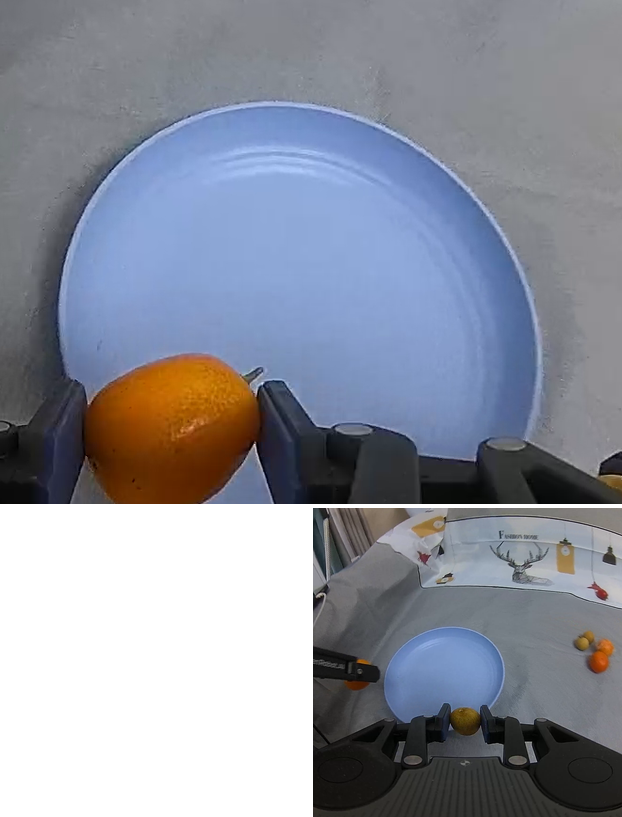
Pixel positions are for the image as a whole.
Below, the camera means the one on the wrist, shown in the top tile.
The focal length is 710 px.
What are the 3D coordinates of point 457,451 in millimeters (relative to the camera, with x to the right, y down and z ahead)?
(60, 78, 267)

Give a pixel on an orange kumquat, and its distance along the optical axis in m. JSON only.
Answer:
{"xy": [173, 432], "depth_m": 0.124}

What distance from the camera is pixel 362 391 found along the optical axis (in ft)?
0.88

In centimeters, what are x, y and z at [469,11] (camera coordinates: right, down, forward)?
(10.1, -14.4, 40.3)

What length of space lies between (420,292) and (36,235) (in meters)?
0.16

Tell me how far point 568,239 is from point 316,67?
15.6 centimetres

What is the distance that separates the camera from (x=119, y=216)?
0.26 meters

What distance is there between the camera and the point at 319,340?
273mm

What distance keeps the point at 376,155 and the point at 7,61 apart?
0.17 meters

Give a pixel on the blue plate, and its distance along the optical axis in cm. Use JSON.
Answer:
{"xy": [318, 258], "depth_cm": 28.7}

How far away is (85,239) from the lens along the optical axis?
0.24 meters

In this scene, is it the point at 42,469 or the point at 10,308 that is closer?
the point at 42,469

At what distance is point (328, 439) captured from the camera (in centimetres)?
11.0

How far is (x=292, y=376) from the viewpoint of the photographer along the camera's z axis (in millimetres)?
264

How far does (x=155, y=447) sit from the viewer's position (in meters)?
0.12

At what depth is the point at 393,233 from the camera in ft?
0.99

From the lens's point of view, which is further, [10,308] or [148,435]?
[10,308]

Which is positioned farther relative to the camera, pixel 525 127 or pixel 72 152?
pixel 525 127

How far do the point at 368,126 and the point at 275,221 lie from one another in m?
0.06
